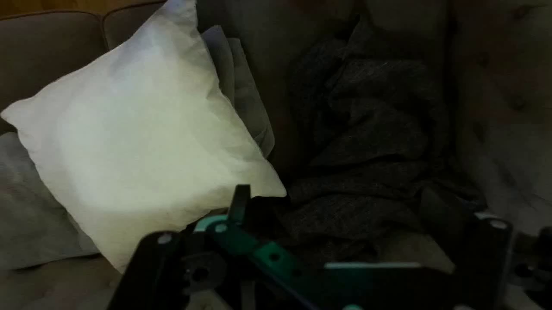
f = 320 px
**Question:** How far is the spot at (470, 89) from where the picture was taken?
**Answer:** ~0.700 m

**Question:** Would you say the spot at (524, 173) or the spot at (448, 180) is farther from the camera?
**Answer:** the spot at (448, 180)

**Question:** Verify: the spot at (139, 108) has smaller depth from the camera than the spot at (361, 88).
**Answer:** yes

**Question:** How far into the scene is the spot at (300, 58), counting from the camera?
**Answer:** ~0.730 m

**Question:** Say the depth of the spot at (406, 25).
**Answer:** ~0.718 m

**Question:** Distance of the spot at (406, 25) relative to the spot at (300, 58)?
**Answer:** ~0.250 m

